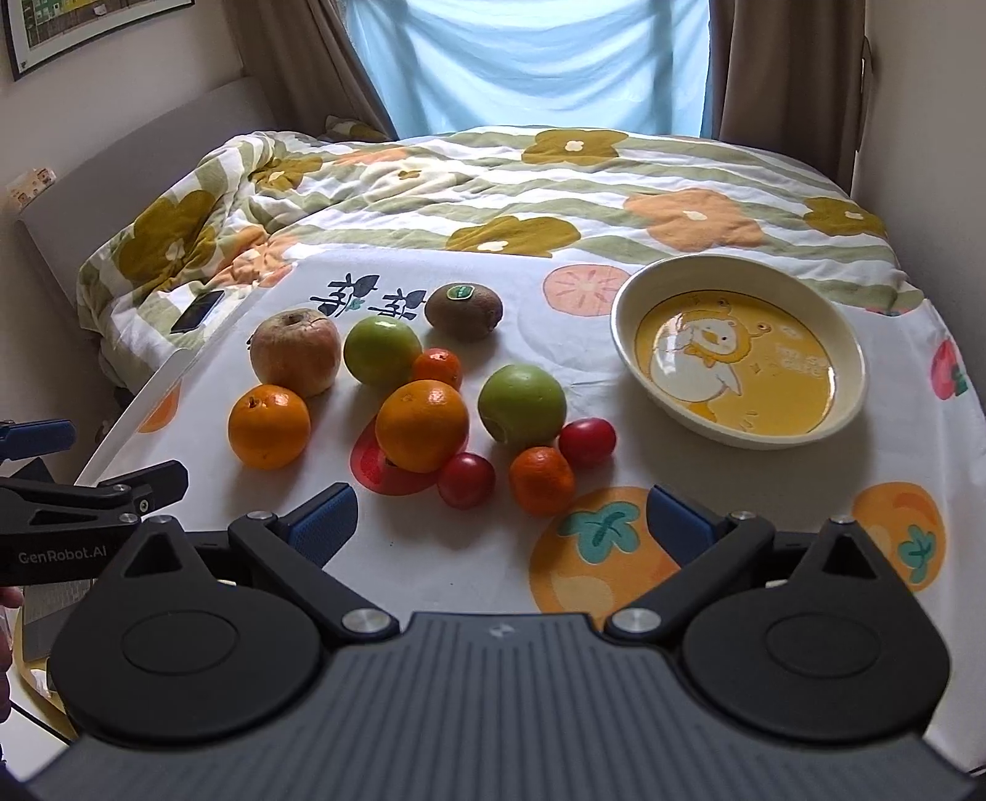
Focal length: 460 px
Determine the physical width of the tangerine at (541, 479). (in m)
Around 0.035 meters across.

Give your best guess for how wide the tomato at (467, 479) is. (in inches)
1.3 inches

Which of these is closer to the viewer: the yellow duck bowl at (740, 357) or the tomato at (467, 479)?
That would be the tomato.

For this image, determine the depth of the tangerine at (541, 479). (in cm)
It's about 23.7 centimeters away.

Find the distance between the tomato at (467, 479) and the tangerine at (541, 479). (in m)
I get 0.042 meters.

